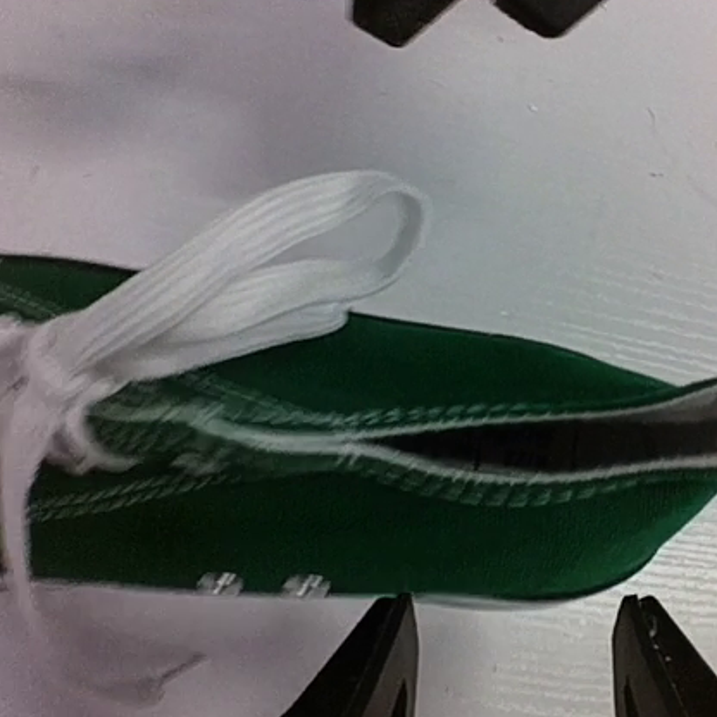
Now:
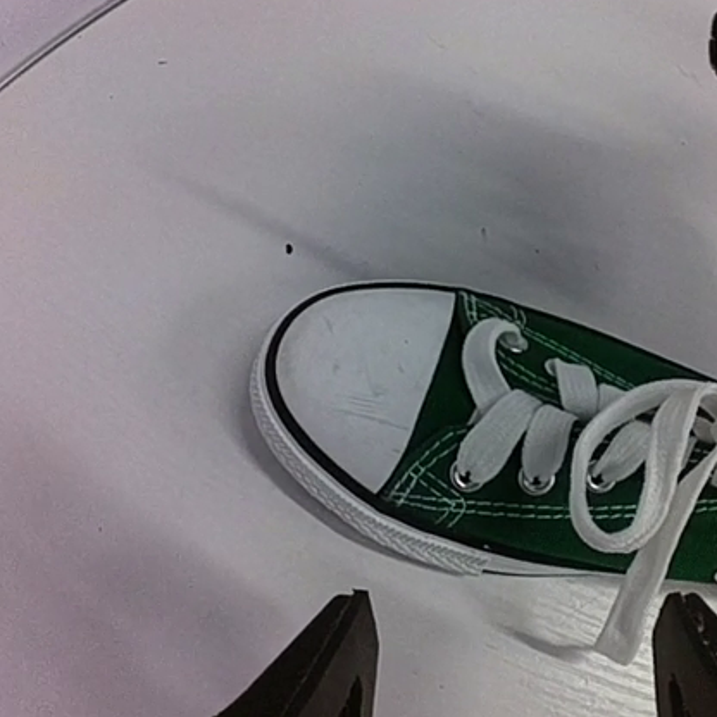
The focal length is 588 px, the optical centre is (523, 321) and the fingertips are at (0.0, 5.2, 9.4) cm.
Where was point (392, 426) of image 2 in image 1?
out of view
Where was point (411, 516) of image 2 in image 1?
out of view
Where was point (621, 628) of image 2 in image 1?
[86, 685]
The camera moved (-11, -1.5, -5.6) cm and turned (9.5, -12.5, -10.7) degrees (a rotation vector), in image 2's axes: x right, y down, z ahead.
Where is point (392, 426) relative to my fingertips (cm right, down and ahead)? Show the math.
In image 1: out of view, so can't triangulate
Estimated depth ≈ 15.3 cm
Right of the camera = (x - centre x) * depth / focal length = (392 - 523) * 15.3 / 588 = -3.4 cm
Down from the camera = (y - centre y) * depth / focal length = (426 - 321) * 15.3 / 588 = 2.7 cm
From the fingertips = (right, down, depth) - fingertips = (-3.4, 2.7, 15.3) - (0.0, 5.2, 9.4) = (-3.4, -2.5, 5.9) cm
If I closed now, would that point be between the fingertips? no
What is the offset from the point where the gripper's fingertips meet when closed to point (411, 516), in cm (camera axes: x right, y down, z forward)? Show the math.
In image 1: out of view, so can't triangulate
Estimated depth ≈ 15.2 cm
Right of the camera ≈ -3.0 cm
Down from the camera ≈ 5.3 cm
From the fingertips = (right, down, depth) - fingertips = (-3.0, 5.3, 15.2) - (0.0, 5.2, 9.4) = (-3.0, 0.1, 5.8) cm
If I closed now, would that point be between the fingertips? no
